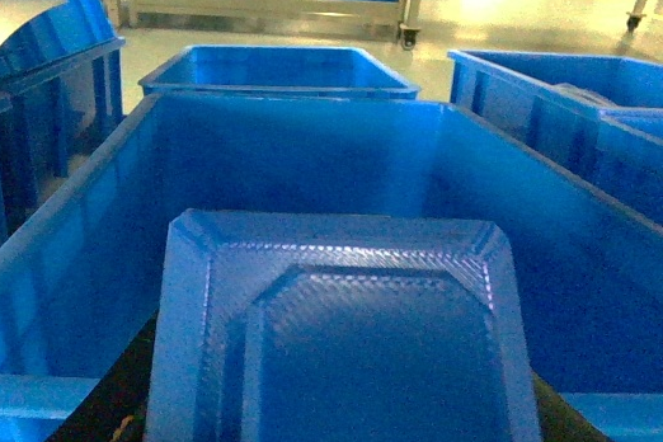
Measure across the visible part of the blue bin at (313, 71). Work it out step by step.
True size ~ 32.1 cm
Edges: (157, 69), (398, 73)
Size in pixels = sqrt((398 - 157)**2 + (73 - 69)**2) = 241 px
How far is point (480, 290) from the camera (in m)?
0.07
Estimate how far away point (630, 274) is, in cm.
27.6
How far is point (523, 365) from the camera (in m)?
0.06
